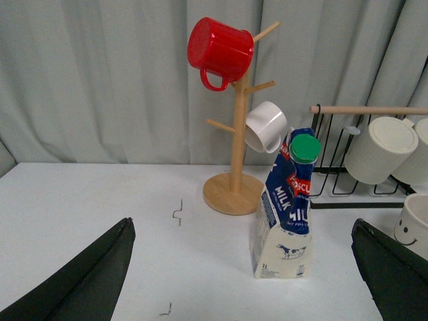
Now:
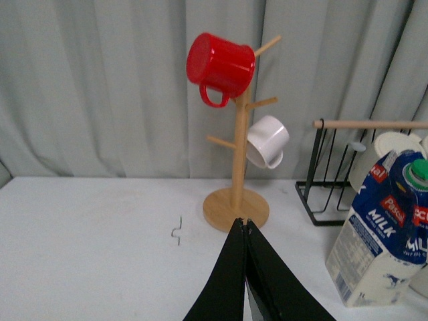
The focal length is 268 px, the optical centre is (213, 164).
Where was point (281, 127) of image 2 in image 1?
[279, 112]
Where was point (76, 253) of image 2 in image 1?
[81, 233]
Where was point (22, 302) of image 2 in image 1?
[32, 276]
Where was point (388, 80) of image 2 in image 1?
[383, 67]
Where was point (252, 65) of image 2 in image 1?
[251, 50]
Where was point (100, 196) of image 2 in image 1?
[103, 180]
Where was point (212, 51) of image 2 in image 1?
[213, 35]
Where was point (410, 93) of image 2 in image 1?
[405, 80]
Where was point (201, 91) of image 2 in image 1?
[202, 75]
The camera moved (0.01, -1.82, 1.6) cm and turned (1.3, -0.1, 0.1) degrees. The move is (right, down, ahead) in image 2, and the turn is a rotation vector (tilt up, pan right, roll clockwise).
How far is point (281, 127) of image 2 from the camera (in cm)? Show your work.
Match in image 1: (279, 112)
Lens distortion: small
With the camera's turn undone = (279, 112) rotated by (-1.3, 0.1, -0.1) degrees = (279, 118)
Disparity in y = 118 - 127 = -9 px, too small to triangulate
Depth: about 46.5 cm
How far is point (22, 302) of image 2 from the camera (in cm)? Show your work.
Match in image 1: (32, 276)
Lens distortion: small
With the camera's turn undone = (32, 276) rotated by (-1.3, 0.1, -0.1) degrees = (31, 283)
Disparity in y = 283 - 302 = -19 px
Pixels from centre = 283 - 164 = 119 px
Depth = (focal length * move down - pixels from centre * move ahead) / disparity = (268 * (-1.82) - 119 * 1.6) / (-19) = (-487.76 - 190.4) / (-19) = -678.16 / (-19) = 35.7 cm
